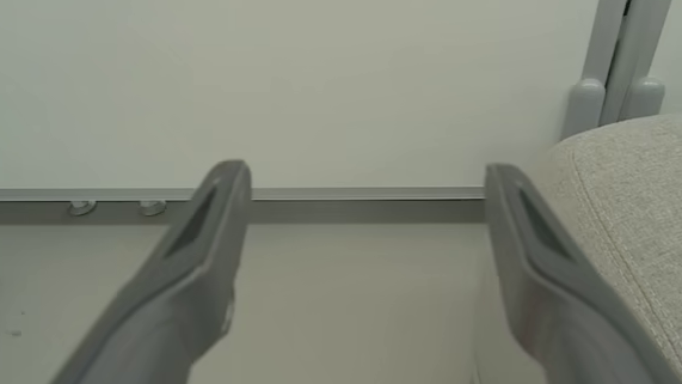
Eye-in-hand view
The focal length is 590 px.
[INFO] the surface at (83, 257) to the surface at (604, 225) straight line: 67.0cm
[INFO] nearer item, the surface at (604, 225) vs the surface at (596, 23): the surface at (604, 225)
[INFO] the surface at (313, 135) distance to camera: 71.8cm
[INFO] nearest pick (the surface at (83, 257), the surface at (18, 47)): the surface at (18, 47)
